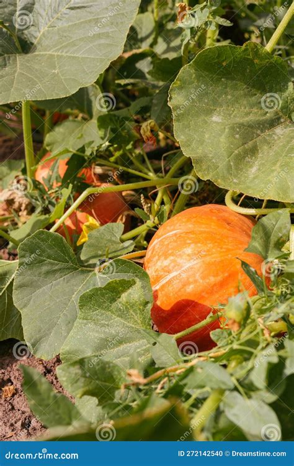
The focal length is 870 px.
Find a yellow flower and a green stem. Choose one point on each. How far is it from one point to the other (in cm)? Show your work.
Yellow flower: pixel (87, 229), depth ≈ 170.3 cm
Green stem: pixel (112, 190), depth ≈ 165.4 cm
Gap across the image ≈ 9.0 cm
Depth gap = 170.3 − 165.4 = 4.9 cm
Distance = √(gap across the image² + depth gap²) = √(9.0² + 4.9²) = 10.2 cm
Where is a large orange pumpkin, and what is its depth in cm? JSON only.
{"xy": [198, 268], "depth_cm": 146.6}
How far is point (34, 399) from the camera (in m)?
1.067
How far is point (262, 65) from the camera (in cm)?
147.4
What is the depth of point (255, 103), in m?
1.477
